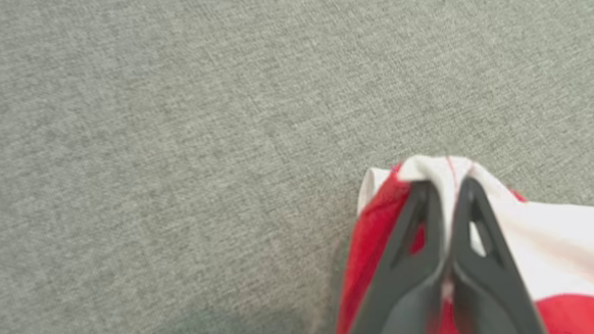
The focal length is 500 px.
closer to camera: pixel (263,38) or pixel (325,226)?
Of the two, pixel (263,38) and pixel (325,226), the one nearest the camera is pixel (325,226).
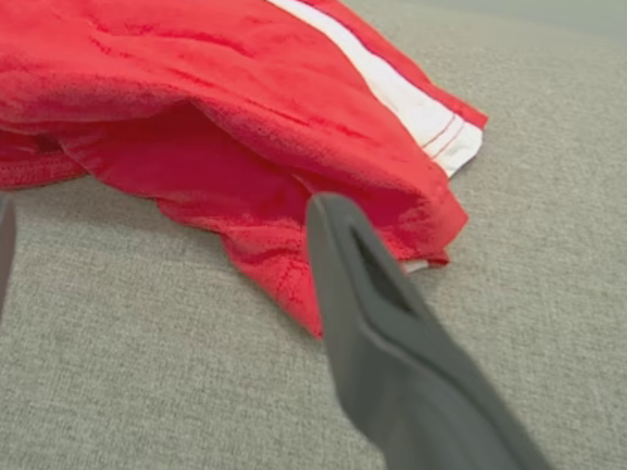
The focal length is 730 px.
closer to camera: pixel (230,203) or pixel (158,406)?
Of the two, pixel (230,203) and pixel (158,406), the one nearest the camera is pixel (158,406).
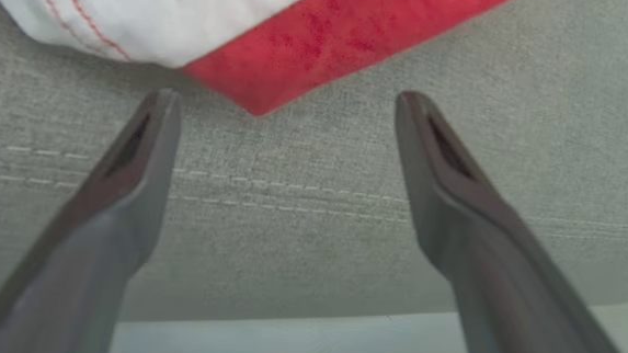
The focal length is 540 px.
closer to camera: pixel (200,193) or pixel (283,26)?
Of the two, pixel (200,193) and pixel (283,26), the one nearest the camera is pixel (283,26).
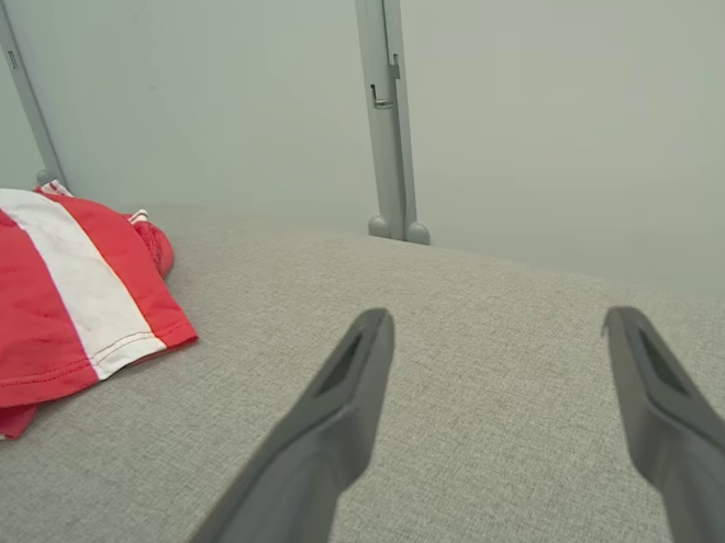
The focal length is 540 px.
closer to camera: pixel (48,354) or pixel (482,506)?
Of the two, pixel (48,354) and pixel (482,506), the one nearest the camera is pixel (482,506).
